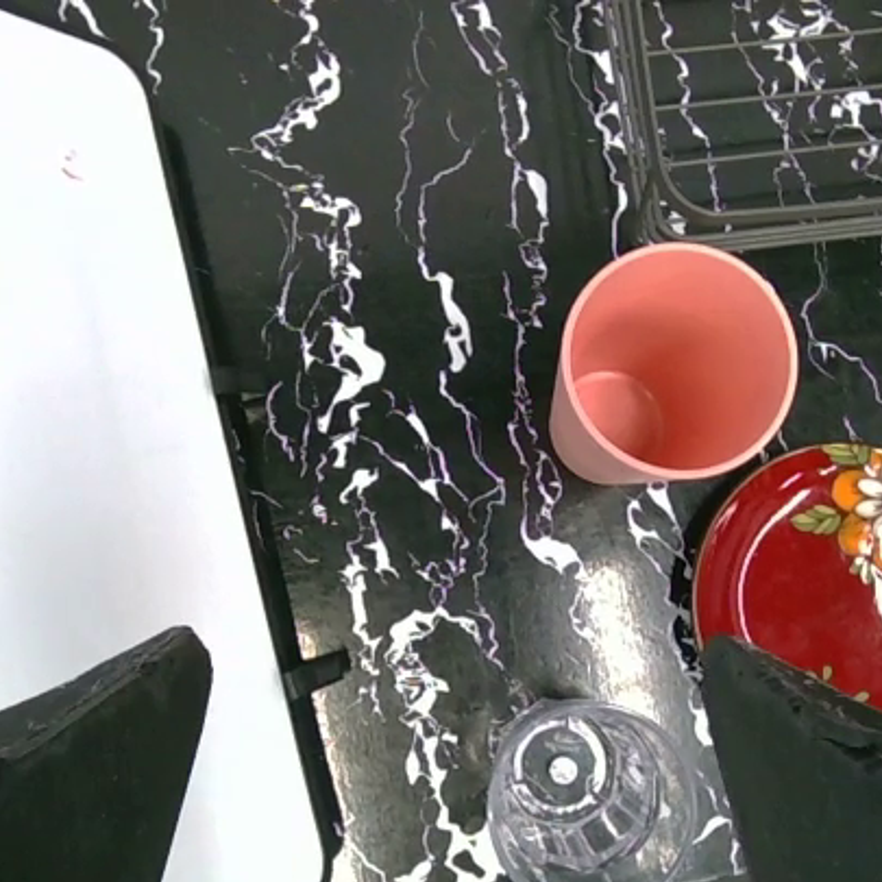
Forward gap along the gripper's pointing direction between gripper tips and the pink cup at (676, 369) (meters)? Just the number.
0.233
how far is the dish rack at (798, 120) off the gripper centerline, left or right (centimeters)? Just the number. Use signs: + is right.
+17.7
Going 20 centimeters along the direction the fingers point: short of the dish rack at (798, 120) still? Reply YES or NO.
YES
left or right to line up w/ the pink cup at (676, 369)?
right
